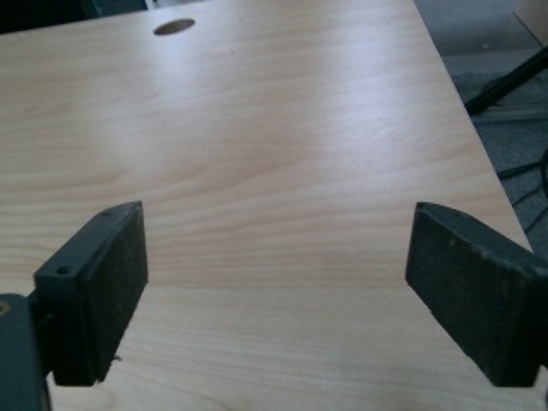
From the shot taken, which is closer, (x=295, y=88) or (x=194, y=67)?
(x=295, y=88)

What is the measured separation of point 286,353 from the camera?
0.133m

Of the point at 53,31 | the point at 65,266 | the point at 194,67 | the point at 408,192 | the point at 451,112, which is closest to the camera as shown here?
the point at 65,266

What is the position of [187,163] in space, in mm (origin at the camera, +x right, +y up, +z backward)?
(-52, 25, -221)

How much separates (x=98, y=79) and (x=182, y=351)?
295 mm

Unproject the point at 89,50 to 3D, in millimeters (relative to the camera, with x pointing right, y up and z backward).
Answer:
(-209, 176, -405)

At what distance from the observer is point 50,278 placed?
62 mm

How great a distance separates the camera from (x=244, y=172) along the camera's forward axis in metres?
0.207

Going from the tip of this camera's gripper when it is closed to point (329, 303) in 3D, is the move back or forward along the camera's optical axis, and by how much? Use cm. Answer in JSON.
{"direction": "forward", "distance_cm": 3.2}

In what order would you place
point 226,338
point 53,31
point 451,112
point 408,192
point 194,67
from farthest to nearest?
1. point 53,31
2. point 194,67
3. point 451,112
4. point 408,192
5. point 226,338

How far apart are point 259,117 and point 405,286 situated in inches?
5.81

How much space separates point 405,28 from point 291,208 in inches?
8.43

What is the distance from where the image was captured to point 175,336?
14.2cm

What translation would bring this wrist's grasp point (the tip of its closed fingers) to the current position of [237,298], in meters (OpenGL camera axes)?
(-0.016, -0.030, -0.038)

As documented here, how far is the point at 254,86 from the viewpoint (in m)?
0.278

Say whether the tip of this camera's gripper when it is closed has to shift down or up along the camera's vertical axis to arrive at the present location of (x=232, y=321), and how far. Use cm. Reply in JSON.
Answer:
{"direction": "down", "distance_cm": 3.7}

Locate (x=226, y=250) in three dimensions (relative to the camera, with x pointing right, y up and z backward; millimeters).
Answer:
(-22, -21, -169)

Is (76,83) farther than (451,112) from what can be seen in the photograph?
Yes

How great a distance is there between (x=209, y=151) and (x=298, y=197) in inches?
2.80

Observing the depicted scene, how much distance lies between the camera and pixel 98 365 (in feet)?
0.223

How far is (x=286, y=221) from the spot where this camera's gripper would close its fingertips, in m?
0.064

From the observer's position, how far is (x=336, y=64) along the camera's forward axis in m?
0.282

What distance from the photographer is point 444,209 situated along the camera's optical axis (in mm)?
95

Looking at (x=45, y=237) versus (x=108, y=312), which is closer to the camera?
(x=108, y=312)

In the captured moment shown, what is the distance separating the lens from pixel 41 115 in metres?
0.301

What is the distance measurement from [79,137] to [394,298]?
0.785 feet

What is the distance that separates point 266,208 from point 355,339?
0.076 metres
